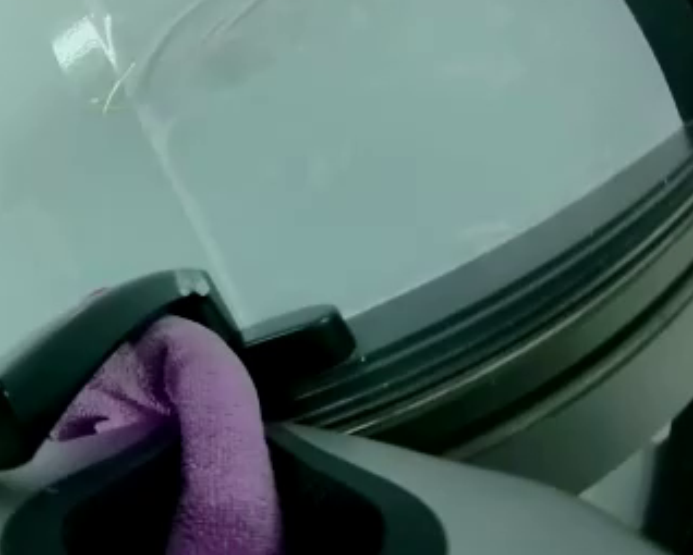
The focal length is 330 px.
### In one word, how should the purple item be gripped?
Gently

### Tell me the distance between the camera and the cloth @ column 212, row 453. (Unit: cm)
approximately 7.9 cm

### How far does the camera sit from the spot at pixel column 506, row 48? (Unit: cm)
approximately 18.2 cm

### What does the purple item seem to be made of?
It seems to be made of soft, towel-like fabric.

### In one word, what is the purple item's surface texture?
Fuzzy

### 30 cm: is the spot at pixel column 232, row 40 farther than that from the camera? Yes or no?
no

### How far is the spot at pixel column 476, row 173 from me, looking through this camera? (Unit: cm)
approximately 18.7 cm

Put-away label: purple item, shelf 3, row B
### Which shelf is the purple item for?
Shelf 3

